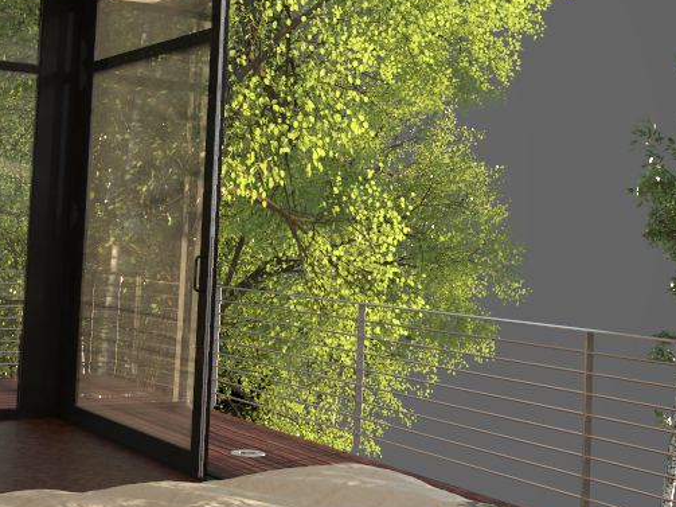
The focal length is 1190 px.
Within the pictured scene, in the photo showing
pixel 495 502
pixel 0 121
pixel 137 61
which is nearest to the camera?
pixel 495 502

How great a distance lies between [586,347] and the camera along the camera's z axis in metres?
4.84

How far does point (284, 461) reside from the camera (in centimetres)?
587

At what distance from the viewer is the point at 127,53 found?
20.6 feet

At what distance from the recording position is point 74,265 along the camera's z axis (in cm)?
689

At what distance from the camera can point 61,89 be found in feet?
22.7

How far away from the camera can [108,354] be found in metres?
6.34

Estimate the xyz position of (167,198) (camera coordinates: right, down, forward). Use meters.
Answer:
(-0.83, -0.27, 5.79)

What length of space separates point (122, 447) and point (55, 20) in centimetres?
253

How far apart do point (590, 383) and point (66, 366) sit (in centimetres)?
332

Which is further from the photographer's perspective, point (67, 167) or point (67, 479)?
point (67, 167)

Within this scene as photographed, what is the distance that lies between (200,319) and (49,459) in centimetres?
105

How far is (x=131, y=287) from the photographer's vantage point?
20.1ft

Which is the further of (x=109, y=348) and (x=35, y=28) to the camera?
(x=35, y=28)

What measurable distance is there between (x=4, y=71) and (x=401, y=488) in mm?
4995

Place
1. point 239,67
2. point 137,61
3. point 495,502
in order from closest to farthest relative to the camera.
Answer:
1. point 495,502
2. point 137,61
3. point 239,67

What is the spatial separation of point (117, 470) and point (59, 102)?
94.6 inches

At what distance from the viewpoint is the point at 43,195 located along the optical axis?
688 centimetres

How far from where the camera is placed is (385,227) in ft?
37.2

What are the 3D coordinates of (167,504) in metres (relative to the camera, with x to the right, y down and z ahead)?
(-0.30, 0.44, 2.13)

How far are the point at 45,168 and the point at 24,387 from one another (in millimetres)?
1259

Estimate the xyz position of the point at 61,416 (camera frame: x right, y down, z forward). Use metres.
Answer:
(-1.60, 0.93, 6.95)

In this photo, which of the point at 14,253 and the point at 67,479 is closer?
the point at 67,479
